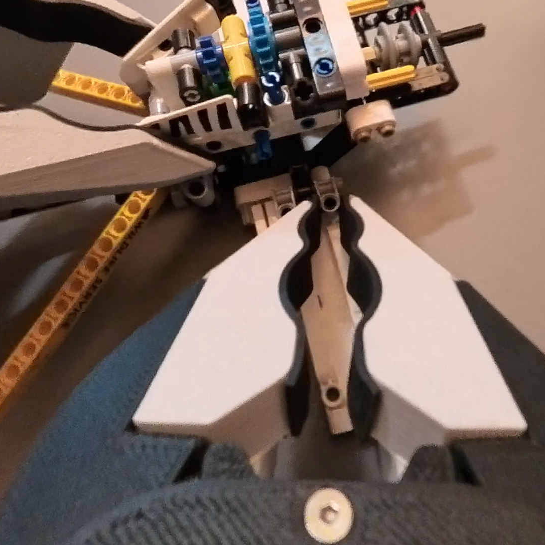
The distance between the lens and point (387,58) is 12.4 centimeters.
Point (465,334) lies at roughly 7.6 centimeters from the camera.
In the real scene, point (455,145) and point (387,58) are separated by 5.3 centimeters, point to point.
Point (377,207) appears at a camera distance of 15.9 centimeters.
In this image, the depth of point (135,88) is roughly 14.3 centimeters.
